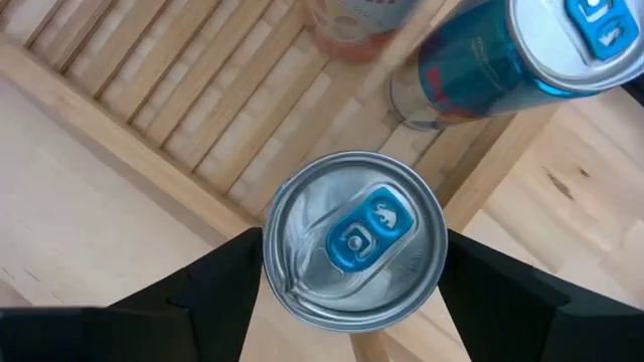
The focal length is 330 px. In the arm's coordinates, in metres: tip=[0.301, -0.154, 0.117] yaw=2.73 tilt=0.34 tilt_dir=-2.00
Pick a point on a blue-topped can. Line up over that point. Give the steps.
Blue-topped can: pixel (356, 230)
Where the gripper would land: (350, 239)
Offset right in the image ≈ -0.001 m
Offset up in the image ≈ 0.006 m
Image right, in the arm's axes = (cos(yaw), sin(yaw)) = (cos(2.73), sin(2.73)) = (-0.916, 0.400)
Image up, in the arm's axes = (-sin(yaw), cos(yaw)) = (-0.400, -0.916)
Move = offset right * image right + offset up * image up = -0.001 * (-0.916, 0.400) + 0.006 * (-0.400, -0.916) = (-0.001, -0.006) m
Goal = tip + move = (0.301, -0.154) + (-0.001, -0.006) = (0.300, -0.160) m
Distance to move = sqrt((-0.001)^2 + (-0.006)^2) = 0.006 m
Lined up to begin with (within 0.02 m)? 0.006 < 0.02, so yes
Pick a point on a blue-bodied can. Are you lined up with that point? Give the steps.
Blue-bodied can: pixel (519, 54)
Where the gripper would land: (350, 239)
Offset right in the image ≈ 0.049 m
Offset up in the image ≈ 0.057 m
Image right, in the arm's axes = (cos(yaw), sin(yaw)) = (cos(2.73), sin(2.73)) = (-0.916, 0.400)
Image up, in the arm's axes = (-sin(yaw), cos(yaw)) = (-0.400, -0.916)
Move = offset right * image right + offset up * image up = 0.049 * (-0.916, 0.400) + 0.057 * (-0.400, -0.916) = (-0.068, -0.033) m
Goal = tip + move = (0.301, -0.154) + (-0.068, -0.033) = (0.233, -0.187) m
Distance to move = sqrt((-0.068)^2 + (-0.033)^2) = 0.076 m
Lined up (within 0.02 m)? 0.076 >= 0.02, so no
